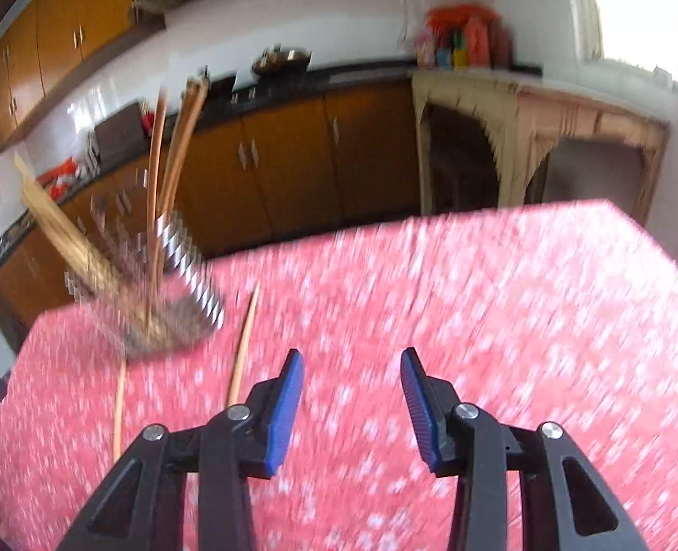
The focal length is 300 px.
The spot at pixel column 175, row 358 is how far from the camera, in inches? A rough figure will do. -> 10in
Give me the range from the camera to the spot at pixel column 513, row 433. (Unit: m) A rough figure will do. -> 0.07m
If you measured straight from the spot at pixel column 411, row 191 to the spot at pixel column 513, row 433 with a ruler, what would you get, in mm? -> 1477mm
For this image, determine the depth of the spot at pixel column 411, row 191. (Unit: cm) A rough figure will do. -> 143cm
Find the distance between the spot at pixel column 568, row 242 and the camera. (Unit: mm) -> 300mm
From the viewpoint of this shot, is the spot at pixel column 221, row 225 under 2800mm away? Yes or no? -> Yes
